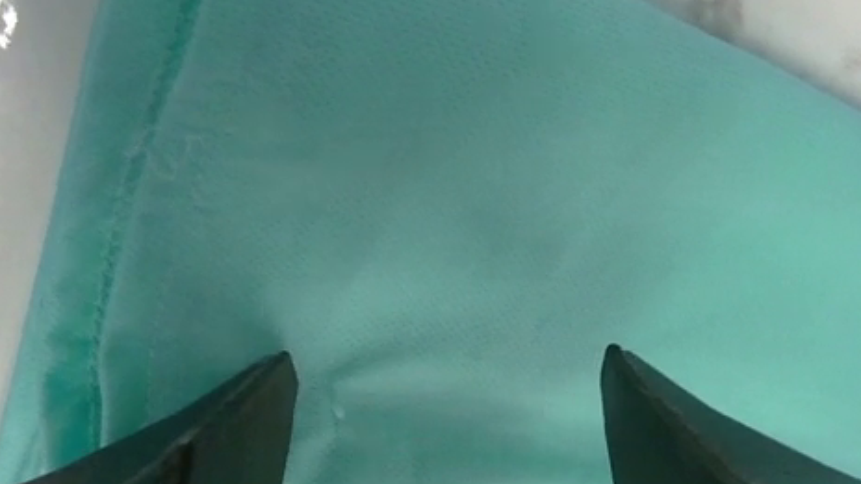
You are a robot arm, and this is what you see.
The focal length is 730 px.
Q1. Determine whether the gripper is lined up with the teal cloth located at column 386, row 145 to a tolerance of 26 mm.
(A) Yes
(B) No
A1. (B)

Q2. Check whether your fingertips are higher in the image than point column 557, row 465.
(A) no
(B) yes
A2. (B)

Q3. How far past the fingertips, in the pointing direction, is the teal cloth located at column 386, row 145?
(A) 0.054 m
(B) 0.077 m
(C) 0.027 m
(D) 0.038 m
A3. (C)

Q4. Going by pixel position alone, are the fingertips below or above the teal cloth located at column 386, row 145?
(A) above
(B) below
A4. (B)

